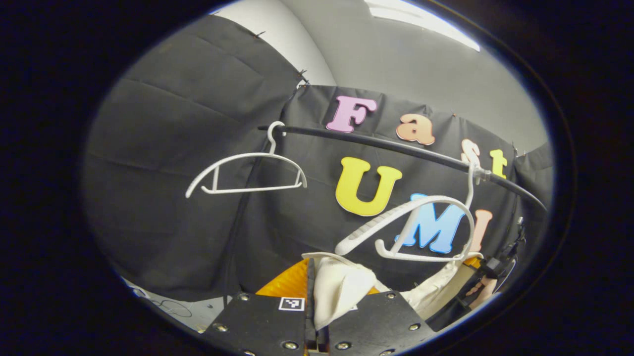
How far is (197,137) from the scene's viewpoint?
0.632m

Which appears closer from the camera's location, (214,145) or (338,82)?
(214,145)

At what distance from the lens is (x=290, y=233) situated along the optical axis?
2.737 ft

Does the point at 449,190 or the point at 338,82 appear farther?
the point at 338,82

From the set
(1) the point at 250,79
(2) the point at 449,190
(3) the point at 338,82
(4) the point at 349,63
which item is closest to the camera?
(2) the point at 449,190

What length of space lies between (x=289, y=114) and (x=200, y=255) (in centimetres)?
128.2

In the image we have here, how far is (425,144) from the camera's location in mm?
769

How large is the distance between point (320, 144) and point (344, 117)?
0.896ft

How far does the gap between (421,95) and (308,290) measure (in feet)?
9.069

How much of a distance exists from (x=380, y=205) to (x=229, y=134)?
38.15 inches

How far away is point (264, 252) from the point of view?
2.738ft

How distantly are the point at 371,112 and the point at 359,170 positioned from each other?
0.467m

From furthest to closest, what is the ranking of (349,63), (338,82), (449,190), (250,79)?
(338,82), (349,63), (250,79), (449,190)

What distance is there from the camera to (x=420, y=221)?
0.660m

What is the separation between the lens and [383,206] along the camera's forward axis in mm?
755

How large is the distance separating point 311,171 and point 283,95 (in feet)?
2.453

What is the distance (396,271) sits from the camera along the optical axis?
1.972 feet

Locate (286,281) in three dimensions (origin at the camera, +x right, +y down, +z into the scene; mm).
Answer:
(-22, 86, 94)

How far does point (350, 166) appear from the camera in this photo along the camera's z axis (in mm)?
861

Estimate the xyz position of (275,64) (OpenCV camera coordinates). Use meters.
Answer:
(-0.325, -1.038, 0.891)

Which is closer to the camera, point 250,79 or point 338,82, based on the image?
point 250,79

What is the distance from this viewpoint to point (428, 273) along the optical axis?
0.528 metres

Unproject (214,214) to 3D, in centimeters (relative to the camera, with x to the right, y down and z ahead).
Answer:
(-62.9, 24.4, 80.6)
